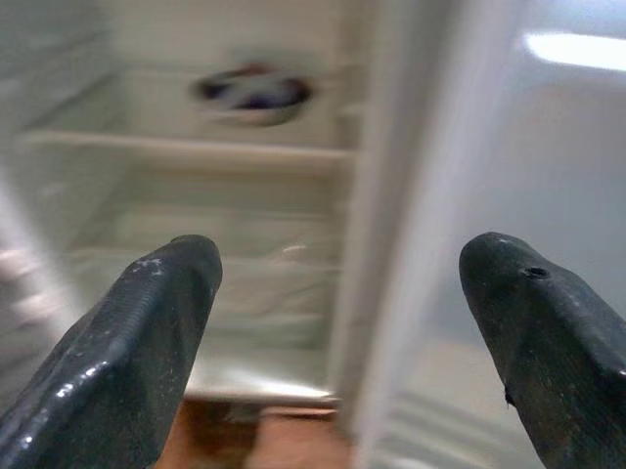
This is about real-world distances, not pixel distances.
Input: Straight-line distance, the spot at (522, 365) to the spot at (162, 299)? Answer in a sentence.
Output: Between the spot at (522, 365) and the spot at (162, 299), the distance is 67 mm.
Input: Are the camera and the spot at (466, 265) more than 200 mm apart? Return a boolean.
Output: False
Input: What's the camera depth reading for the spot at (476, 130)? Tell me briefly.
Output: The spot at (476, 130) is at a depth of 278 mm.
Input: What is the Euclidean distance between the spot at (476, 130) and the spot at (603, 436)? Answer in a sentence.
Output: The distance from the spot at (476, 130) to the spot at (603, 436) is 252 mm.
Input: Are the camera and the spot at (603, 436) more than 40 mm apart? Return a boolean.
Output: True
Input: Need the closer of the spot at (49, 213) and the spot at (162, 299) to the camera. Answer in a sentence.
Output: In the depth comparison of the spot at (49, 213) and the spot at (162, 299), the closer one is the spot at (162, 299).
